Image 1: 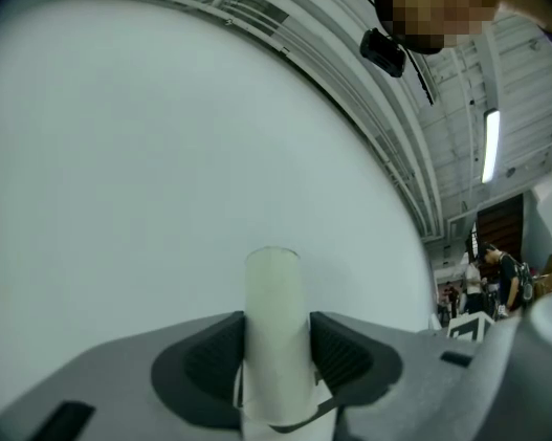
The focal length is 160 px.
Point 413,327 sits 29 inches from the camera.
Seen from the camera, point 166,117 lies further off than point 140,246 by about 3 inches.
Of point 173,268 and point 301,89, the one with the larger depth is point 301,89.
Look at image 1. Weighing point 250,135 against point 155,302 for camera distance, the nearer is point 155,302.
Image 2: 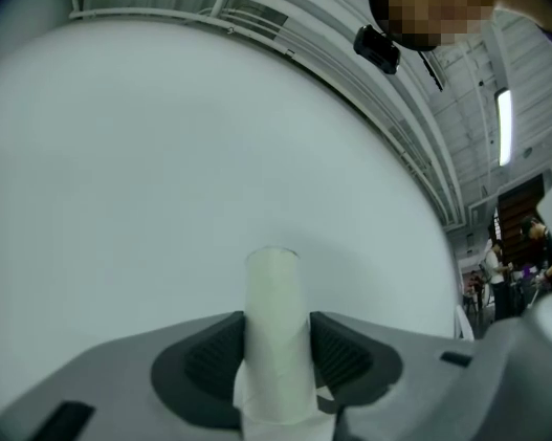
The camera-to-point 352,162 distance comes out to 23 inches.
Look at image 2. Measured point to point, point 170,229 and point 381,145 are 60 inches apart.
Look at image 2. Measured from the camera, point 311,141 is 19 inches away.
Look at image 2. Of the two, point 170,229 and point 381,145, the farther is point 381,145.
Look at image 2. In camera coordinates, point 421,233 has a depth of 34 inches.
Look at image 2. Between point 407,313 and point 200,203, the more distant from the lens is point 407,313.
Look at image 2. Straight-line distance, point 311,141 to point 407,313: 28 inches.
